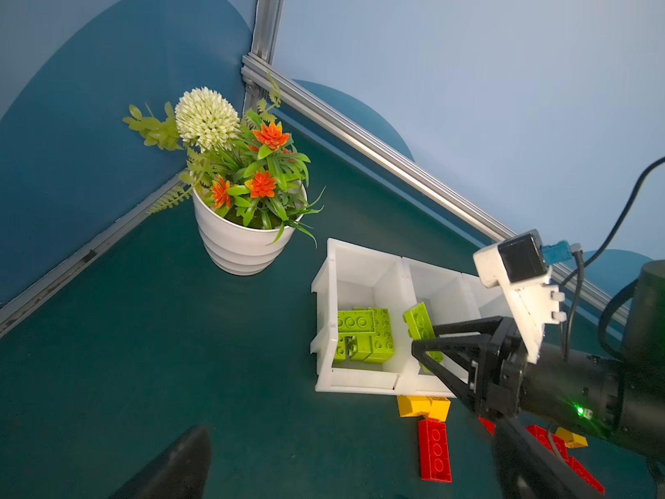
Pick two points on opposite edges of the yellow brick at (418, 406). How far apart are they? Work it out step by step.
True span ≈ 4.3 cm
Edge pixels: (398, 406), (431, 406)
Apparent span = 431 − 398 = 33 px
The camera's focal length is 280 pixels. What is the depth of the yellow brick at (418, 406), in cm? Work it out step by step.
Distance = focal length × true span / apparent span = 280 × 4.3 / 33 = 36.5 cm
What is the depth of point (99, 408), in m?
0.257
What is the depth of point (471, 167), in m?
0.575
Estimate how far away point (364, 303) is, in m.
0.444
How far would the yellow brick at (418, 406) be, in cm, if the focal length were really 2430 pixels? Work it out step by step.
Distance = focal length × true span / apparent span = 2430 × 4.3 / 33 = 316.6 cm
